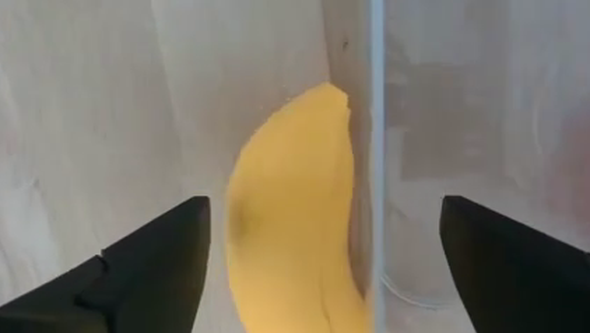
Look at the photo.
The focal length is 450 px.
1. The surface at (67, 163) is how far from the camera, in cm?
approximately 13.7 cm
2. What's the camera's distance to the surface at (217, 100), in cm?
approximately 13.0 cm
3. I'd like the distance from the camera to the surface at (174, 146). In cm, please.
approximately 13.5 cm
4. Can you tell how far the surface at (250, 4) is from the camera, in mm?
approximately 121 mm
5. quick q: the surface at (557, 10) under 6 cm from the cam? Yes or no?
no
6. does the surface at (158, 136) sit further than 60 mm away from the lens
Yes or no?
yes
